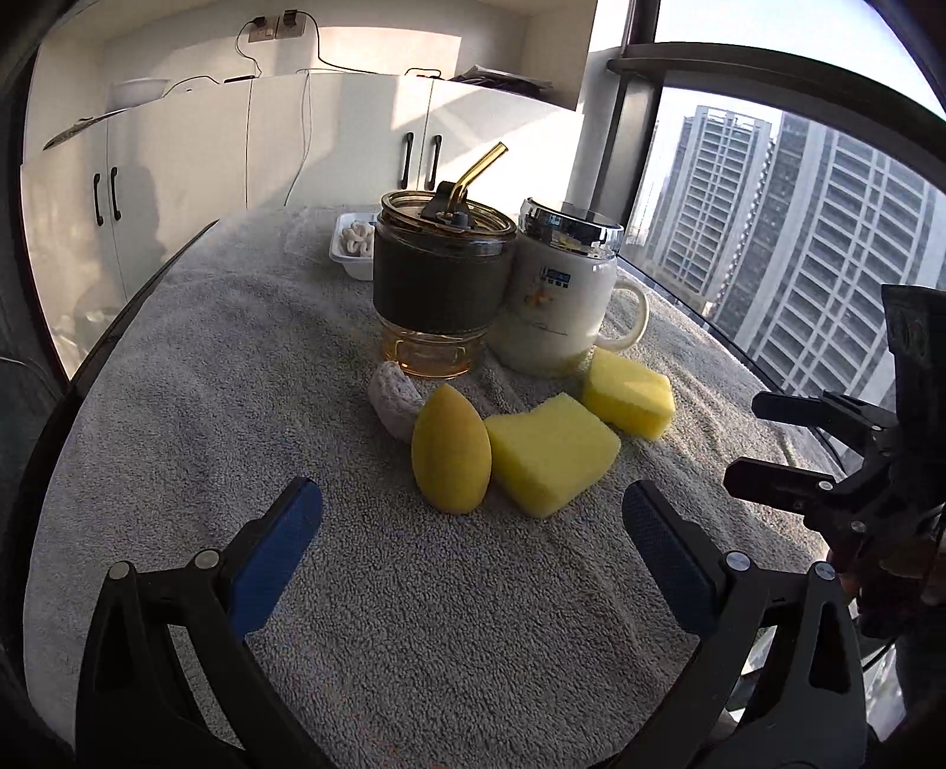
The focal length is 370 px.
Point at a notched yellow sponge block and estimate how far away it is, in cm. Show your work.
Pixel: (550, 452)
Opposite edges: (523, 413), (581, 492)
Size in the image = sqrt((581 - 523)**2 + (492 - 413)**2) = 98 px
Actual size ~ 5.2 cm
Depth = focal length * actual size / size in the image = 370 * 5.2 / 98 = 19.6 cm
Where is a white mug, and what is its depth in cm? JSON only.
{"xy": [547, 326], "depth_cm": 24.4}
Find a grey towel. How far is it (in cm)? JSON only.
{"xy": [494, 636], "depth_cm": 12.4}
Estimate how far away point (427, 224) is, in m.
0.179
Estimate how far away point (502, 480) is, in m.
0.178
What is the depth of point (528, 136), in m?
0.711
